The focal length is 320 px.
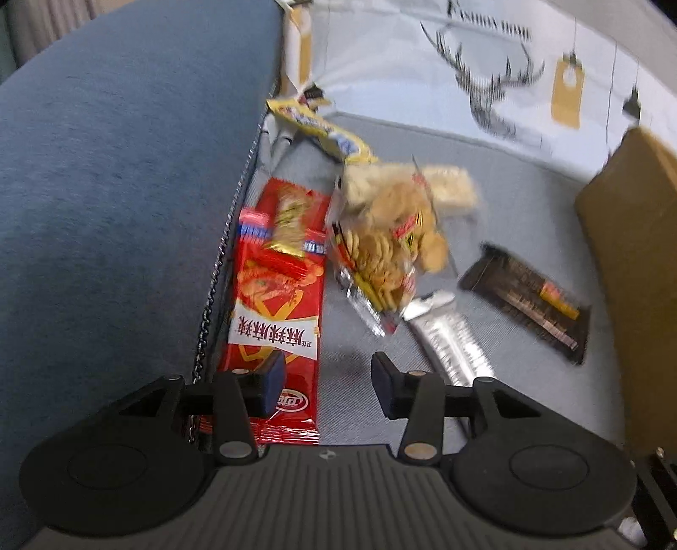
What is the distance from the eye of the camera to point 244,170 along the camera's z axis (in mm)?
210

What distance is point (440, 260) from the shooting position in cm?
19.8

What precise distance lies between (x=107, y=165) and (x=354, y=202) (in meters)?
0.164

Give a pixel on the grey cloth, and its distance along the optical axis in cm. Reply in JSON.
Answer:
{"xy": [499, 211], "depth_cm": 24.6}

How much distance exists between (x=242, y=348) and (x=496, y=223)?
22.3 cm

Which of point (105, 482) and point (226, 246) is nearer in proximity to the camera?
point (105, 482)

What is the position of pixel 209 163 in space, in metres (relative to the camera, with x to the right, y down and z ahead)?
(-0.059, -0.059, 0.141)

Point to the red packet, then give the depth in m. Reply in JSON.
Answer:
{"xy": [274, 304], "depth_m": 0.175}

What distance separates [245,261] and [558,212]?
300 millimetres

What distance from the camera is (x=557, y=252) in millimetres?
230

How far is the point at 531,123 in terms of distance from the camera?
33.8cm

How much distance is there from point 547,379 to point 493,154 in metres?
0.236

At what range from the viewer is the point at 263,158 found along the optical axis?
239 mm

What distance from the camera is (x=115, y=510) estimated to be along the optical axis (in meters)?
0.034

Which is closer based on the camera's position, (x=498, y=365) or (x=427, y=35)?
(x=498, y=365)

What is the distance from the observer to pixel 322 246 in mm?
203

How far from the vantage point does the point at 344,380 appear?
0.170 m

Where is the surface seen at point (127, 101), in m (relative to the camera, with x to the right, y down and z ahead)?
(-0.075, -0.068, 0.085)

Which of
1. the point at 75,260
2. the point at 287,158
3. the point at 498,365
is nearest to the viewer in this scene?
the point at 75,260
